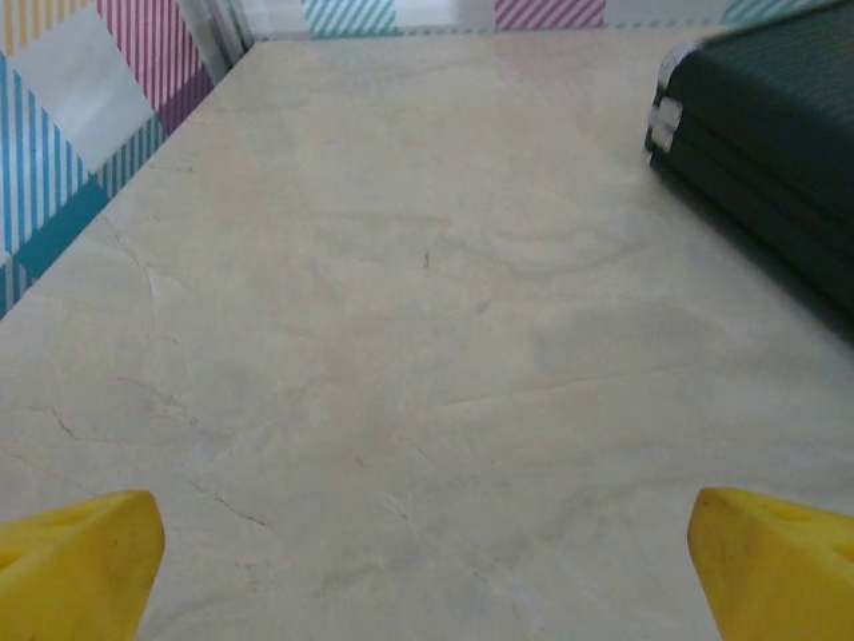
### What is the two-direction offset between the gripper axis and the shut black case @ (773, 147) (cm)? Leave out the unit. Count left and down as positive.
[-13.4, -4.6]

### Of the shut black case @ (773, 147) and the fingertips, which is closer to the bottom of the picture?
the fingertips

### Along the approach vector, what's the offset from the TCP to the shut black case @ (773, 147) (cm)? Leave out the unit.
13.8

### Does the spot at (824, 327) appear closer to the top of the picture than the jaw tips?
yes

